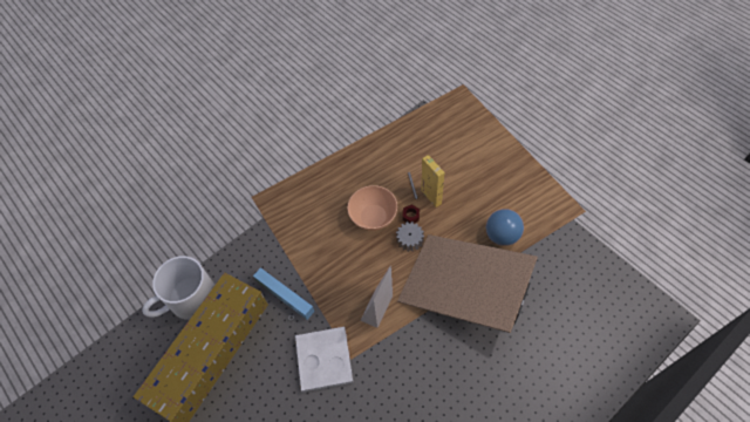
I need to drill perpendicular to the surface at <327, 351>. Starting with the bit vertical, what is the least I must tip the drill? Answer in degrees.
1
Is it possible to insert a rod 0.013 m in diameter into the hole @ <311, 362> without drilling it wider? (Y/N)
Y
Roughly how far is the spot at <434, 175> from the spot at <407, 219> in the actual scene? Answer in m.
0.107
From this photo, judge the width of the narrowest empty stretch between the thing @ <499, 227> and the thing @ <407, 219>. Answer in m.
0.124
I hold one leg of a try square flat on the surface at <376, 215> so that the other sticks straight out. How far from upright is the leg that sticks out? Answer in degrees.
0
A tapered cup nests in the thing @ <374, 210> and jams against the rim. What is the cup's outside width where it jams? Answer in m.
0.089
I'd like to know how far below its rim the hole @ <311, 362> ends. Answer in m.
0.006
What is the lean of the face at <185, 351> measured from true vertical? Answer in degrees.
90
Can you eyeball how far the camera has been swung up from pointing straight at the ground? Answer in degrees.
30
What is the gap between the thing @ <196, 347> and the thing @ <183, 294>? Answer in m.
0.010
